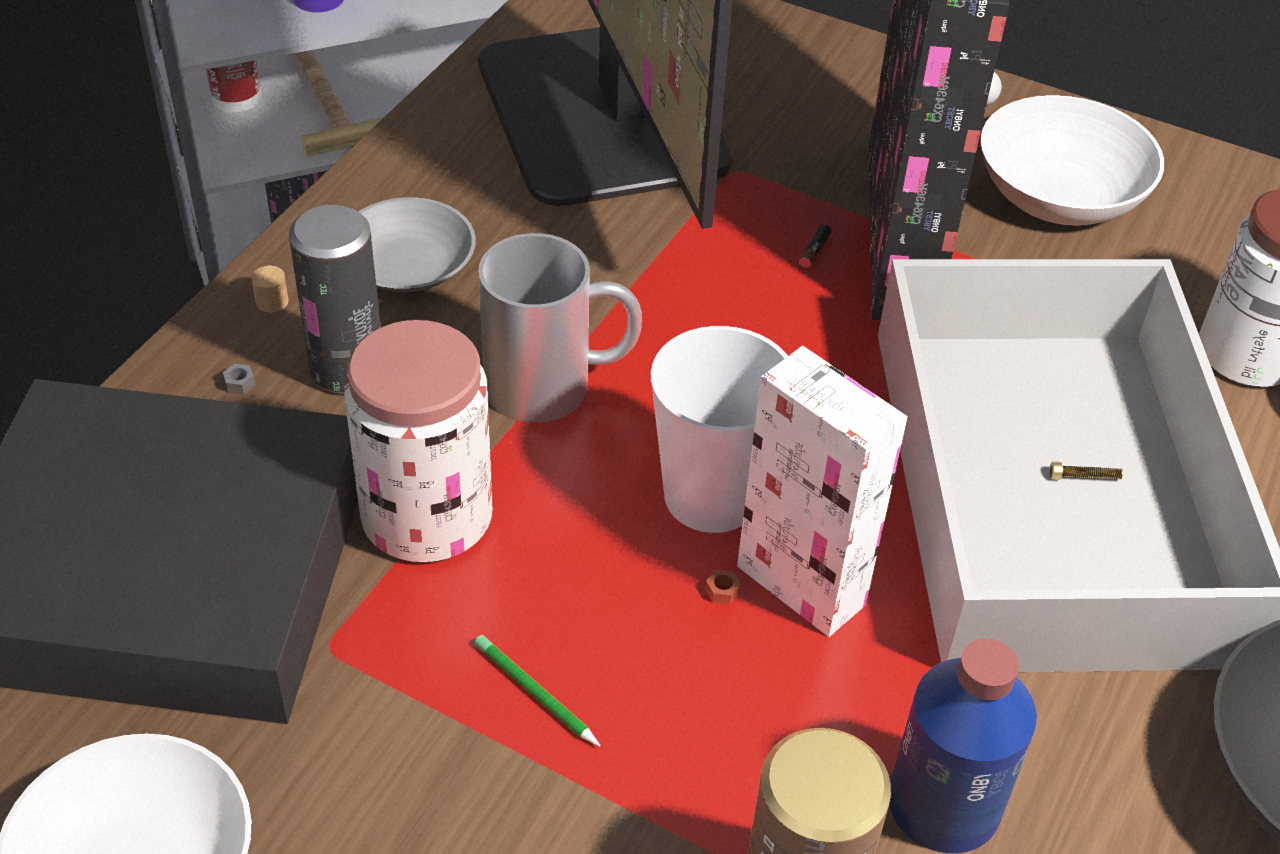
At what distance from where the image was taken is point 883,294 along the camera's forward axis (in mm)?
1247

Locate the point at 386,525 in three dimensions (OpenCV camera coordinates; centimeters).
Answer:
(-16.0, 6.2, 107.0)

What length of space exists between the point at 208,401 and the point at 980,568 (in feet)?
1.691

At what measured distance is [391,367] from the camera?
3.331 ft

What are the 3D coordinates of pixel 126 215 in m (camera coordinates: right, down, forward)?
(-0.784, -0.323, 2.592)

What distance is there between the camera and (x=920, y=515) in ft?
3.658

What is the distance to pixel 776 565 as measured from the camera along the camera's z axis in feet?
3.502

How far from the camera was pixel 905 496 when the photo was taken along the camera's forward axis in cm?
115.0

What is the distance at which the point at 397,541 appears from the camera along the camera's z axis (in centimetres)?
107.8

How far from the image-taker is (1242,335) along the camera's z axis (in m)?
1.201

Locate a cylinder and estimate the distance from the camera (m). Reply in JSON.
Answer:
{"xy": [270, 288], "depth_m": 1.233}

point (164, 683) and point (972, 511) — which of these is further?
point (972, 511)

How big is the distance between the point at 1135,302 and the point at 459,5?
3.554 ft

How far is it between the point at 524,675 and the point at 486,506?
0.122 m

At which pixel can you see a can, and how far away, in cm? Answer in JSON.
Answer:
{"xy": [334, 288], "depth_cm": 111.8}

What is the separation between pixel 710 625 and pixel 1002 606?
0.184 metres

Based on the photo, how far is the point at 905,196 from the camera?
3.867ft

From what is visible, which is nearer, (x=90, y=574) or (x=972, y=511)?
(x=90, y=574)

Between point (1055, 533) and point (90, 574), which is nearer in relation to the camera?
point (90, 574)
